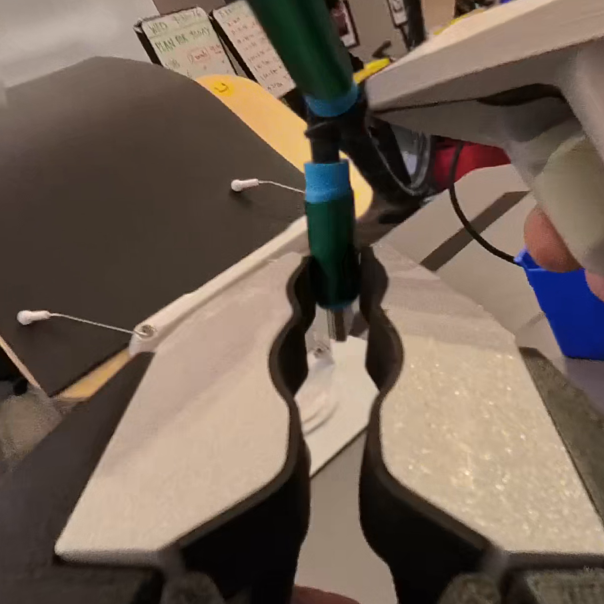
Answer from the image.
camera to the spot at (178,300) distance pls Approx. 40.6 cm.
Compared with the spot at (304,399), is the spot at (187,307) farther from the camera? No.
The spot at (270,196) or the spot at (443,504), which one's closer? The spot at (443,504).
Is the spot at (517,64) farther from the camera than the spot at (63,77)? No.
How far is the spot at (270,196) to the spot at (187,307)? Approx. 14.6 cm.
